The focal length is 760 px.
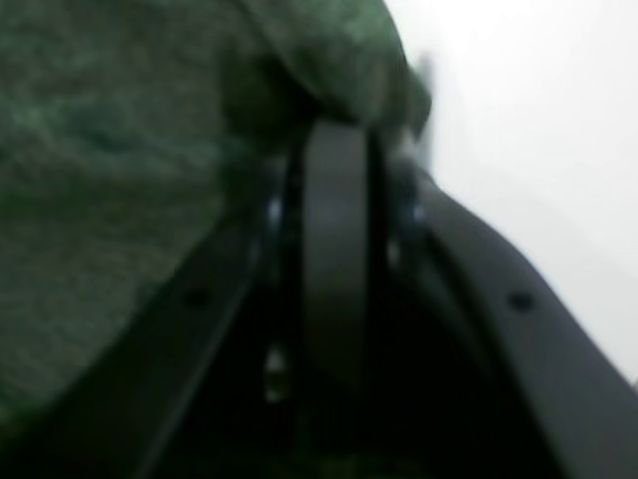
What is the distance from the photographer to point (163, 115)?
120mm

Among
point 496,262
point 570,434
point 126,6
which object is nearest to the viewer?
point 570,434

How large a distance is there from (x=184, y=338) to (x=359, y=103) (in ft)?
0.16

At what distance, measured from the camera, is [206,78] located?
11.8 cm

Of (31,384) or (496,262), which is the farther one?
(31,384)

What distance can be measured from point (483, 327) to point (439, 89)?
6.0 centimetres

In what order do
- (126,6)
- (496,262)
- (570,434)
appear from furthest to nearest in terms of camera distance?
(126,6)
(496,262)
(570,434)

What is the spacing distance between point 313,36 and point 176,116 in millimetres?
26

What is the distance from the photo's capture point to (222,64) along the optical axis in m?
0.12

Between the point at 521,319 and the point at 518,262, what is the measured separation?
0.037ft

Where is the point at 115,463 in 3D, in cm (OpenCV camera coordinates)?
(-1.7, 1.8, 6.3)

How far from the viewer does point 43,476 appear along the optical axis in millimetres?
62

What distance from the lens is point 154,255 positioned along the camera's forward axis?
12.5 cm

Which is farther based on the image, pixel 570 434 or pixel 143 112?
pixel 143 112

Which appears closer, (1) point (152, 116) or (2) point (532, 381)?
(2) point (532, 381)

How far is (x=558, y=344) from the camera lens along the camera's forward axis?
74 mm

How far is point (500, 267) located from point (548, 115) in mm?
50

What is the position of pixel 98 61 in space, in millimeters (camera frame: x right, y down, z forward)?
(-34, -27, 119)

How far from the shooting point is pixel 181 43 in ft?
0.38

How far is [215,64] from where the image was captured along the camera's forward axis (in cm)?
11.7

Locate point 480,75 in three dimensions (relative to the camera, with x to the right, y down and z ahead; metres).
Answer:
(0.027, -0.027, 0.125)

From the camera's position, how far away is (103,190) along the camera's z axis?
0.12 meters
